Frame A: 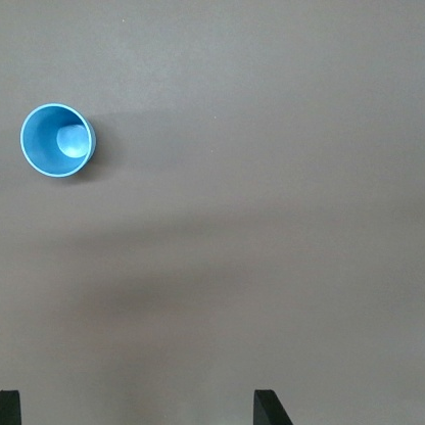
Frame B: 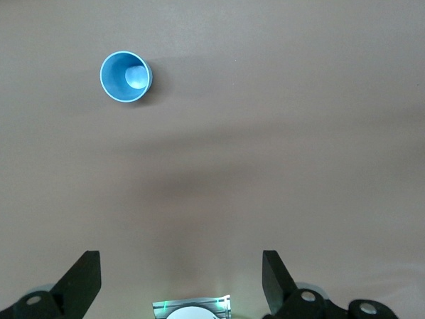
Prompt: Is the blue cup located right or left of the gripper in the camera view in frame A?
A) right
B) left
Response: B)

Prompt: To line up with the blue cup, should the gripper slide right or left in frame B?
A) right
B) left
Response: B)

